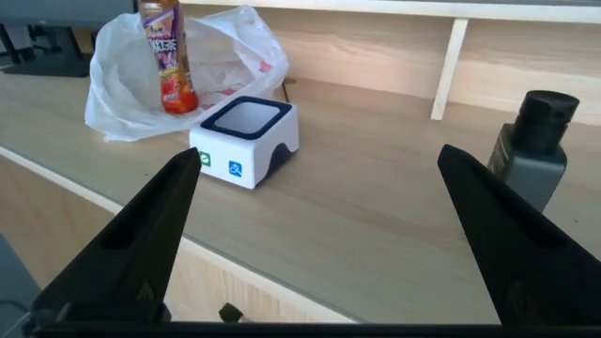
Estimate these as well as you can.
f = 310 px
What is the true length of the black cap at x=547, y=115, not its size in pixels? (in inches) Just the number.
1.8
